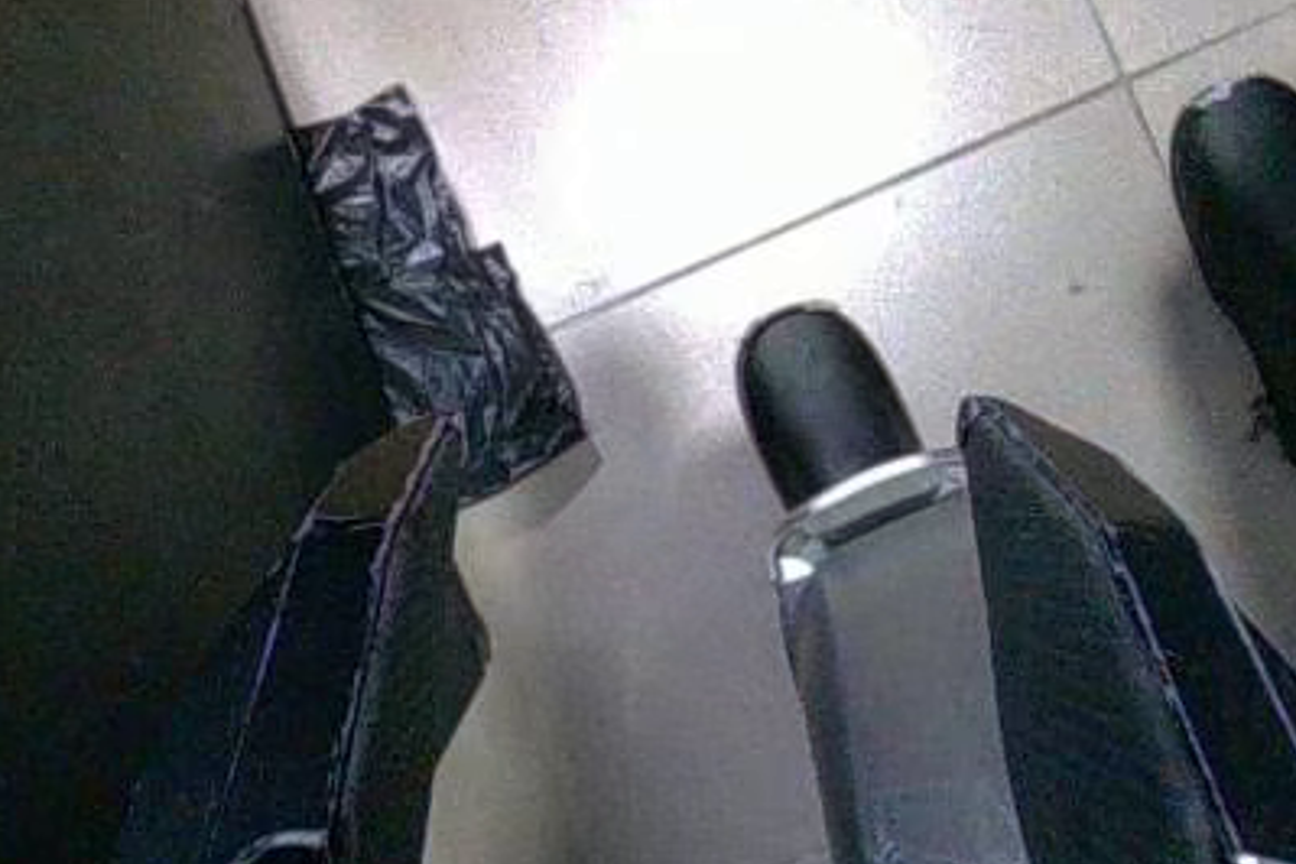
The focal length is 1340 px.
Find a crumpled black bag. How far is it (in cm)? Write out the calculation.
Pixel: (443, 290)
Edges: (335, 120), (523, 476)
Size in the image = √((523 - 335)² + (476 - 120)²) = 403 px
Real size ≈ 20.2 cm
Distance from the camera = focal length · real size / size in the image = 1340 · 20.2 / 403 = 67.2 cm
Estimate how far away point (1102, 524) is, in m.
0.086
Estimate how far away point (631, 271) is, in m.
0.666
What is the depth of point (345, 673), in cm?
7.8
